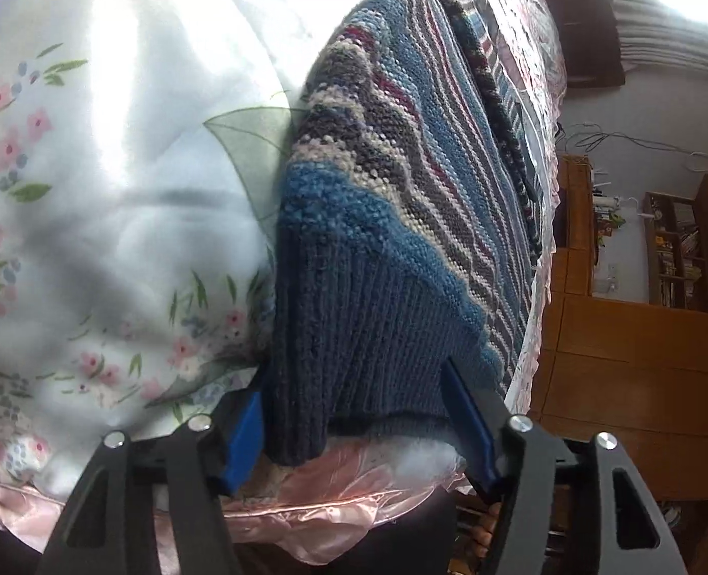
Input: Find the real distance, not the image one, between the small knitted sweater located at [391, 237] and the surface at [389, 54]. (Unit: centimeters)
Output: 8.5 centimeters
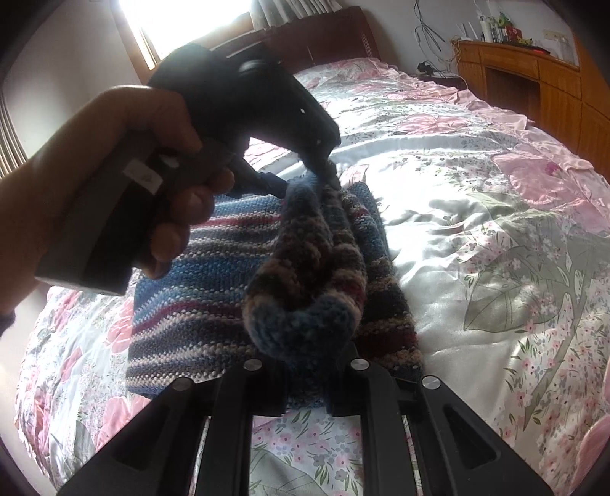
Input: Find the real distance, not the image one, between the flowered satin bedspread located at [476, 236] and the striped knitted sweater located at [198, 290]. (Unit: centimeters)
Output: 21.6 centimeters
